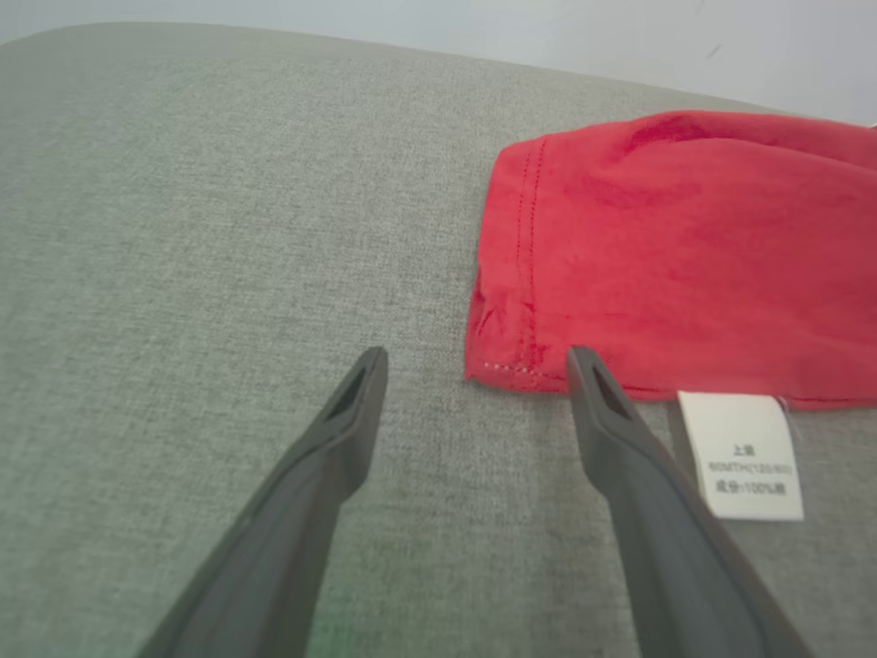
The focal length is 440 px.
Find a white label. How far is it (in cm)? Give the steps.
Position in the image: (736, 423)
Edges: (729, 394), (757, 519)
Apparent size = sqrt((757 - 729)^2 + (519 - 394)^2) = 128 px
Real size ≈ 3.2 cm
Depth = focal length * real size / apparent size = 440 * 3.2 / 128 = 11.0 cm
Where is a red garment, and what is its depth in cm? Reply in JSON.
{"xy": [708, 245], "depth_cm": 14.6}
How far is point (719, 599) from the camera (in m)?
0.055
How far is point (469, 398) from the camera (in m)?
0.117
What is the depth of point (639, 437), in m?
0.076
